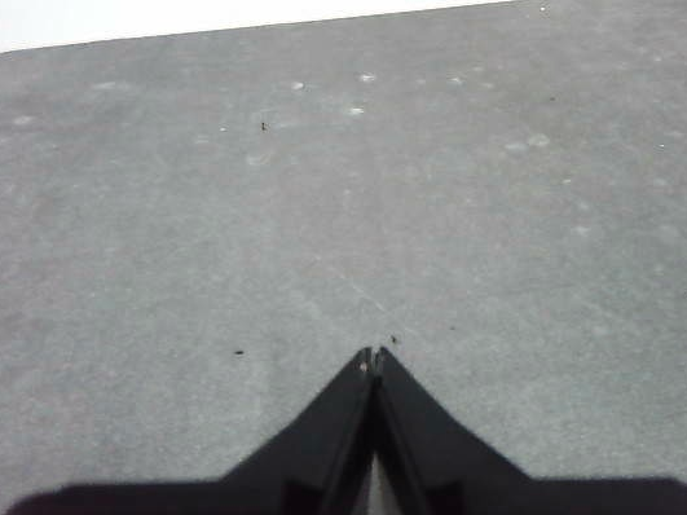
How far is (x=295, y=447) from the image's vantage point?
8.8 centimetres

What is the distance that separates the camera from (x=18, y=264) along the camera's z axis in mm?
350

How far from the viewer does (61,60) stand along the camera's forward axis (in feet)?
2.129

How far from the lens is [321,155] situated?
0.425m

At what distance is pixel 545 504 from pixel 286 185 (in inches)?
13.88

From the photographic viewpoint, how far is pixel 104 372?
0.906ft

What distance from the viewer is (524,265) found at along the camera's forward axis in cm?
30.7

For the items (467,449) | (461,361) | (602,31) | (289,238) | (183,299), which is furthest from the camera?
(602,31)

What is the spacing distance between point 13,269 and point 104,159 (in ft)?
0.425

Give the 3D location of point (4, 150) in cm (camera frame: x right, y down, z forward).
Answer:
(-26.5, -8.4, 47.6)

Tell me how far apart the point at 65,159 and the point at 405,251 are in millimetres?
283

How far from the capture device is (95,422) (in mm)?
253

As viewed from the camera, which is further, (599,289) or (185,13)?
(185,13)

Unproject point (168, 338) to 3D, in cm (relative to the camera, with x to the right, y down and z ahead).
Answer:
(-8.4, 3.9, 28.9)

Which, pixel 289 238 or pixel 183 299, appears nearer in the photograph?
pixel 183 299

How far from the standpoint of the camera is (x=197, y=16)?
684 mm

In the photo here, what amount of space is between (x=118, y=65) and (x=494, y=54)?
1.252 ft

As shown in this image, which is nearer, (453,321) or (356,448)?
(356,448)

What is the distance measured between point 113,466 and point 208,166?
241 millimetres

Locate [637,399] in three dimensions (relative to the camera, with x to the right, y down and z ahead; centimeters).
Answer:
(11.9, 5.7, 23.4)

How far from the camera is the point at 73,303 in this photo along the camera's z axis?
31.7cm

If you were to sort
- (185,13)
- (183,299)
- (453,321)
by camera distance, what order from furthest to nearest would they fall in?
1. (185,13)
2. (183,299)
3. (453,321)

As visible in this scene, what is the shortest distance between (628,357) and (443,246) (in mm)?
113
